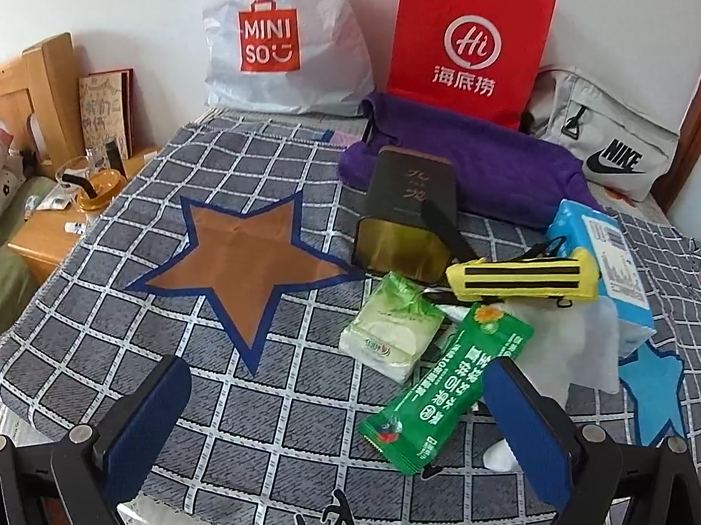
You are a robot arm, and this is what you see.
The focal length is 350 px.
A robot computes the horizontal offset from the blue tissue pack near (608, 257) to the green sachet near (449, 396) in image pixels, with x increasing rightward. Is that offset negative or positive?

negative

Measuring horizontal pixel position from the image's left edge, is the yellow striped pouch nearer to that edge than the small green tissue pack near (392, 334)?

no

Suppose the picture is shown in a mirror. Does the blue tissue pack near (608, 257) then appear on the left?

yes

